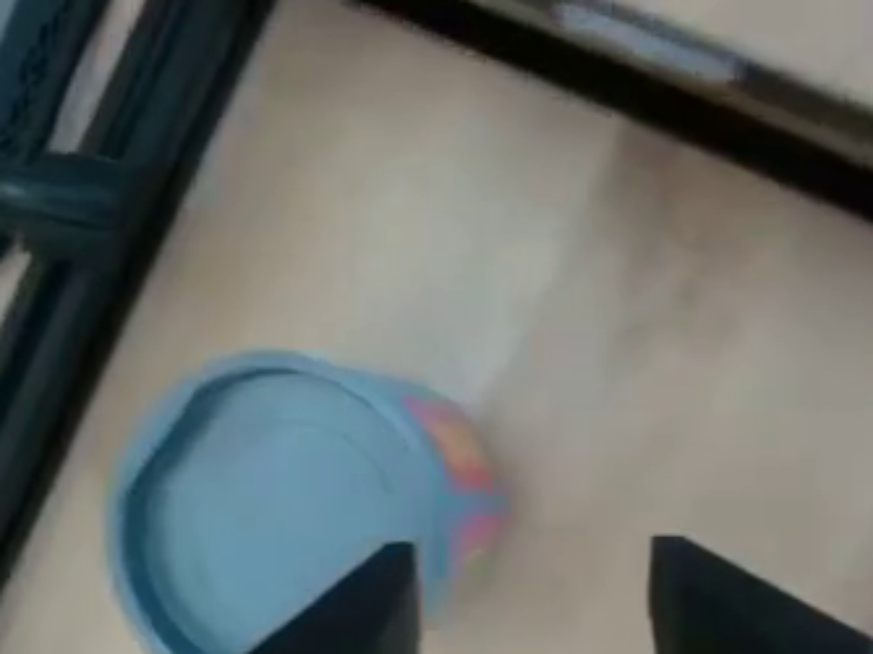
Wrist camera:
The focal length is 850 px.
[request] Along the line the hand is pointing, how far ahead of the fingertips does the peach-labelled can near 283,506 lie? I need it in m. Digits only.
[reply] 0.058
